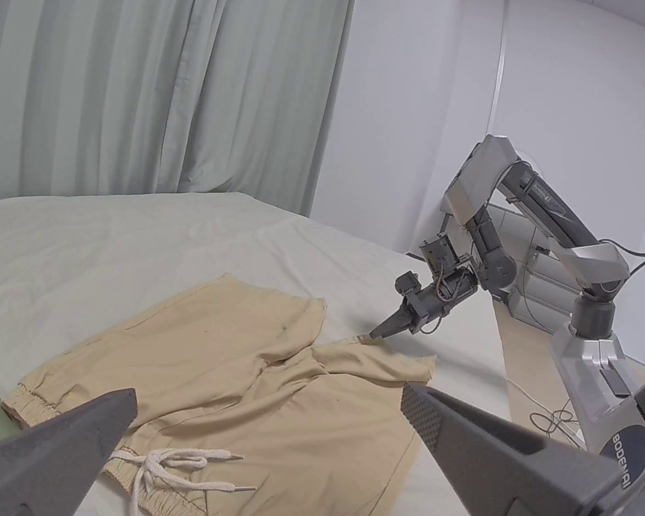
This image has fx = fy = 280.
**Tell me which of the spot at pixel (40, 180) and the spot at pixel (287, 295) sits nearer to the lens.**
The spot at pixel (287, 295).

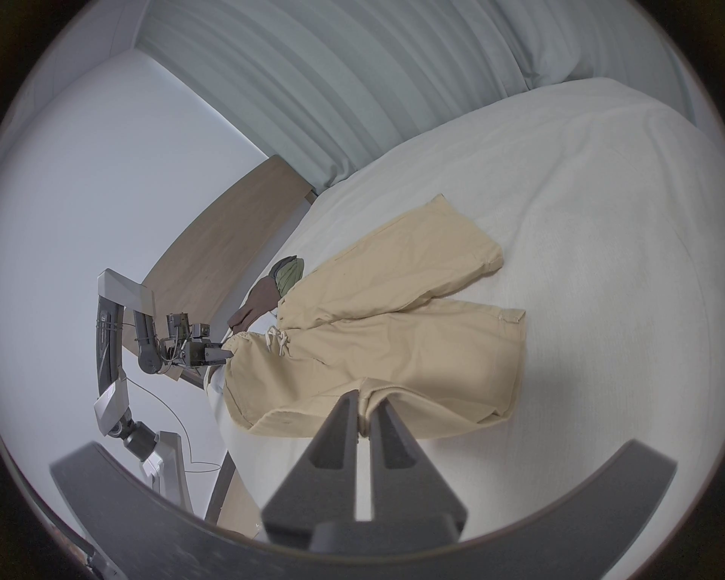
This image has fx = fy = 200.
**Tell me which of the spot at pixel (494, 372) and the spot at pixel (468, 247) sits nearer to the lens.**
The spot at pixel (494, 372).

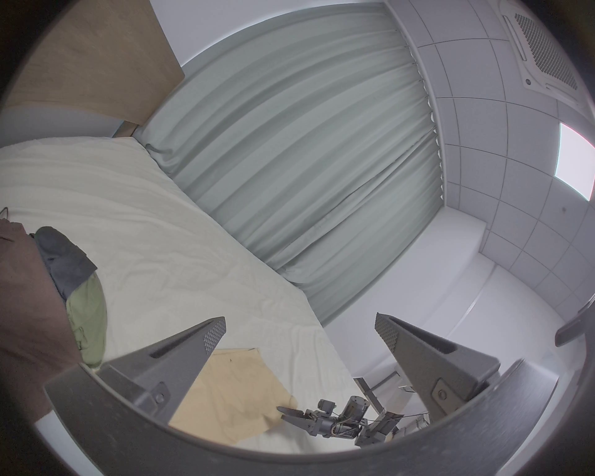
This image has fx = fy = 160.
**Tell me which of the spot at pixel (342, 315) and the spot at pixel (270, 136) sits nearer to the lens.**
The spot at pixel (270, 136).

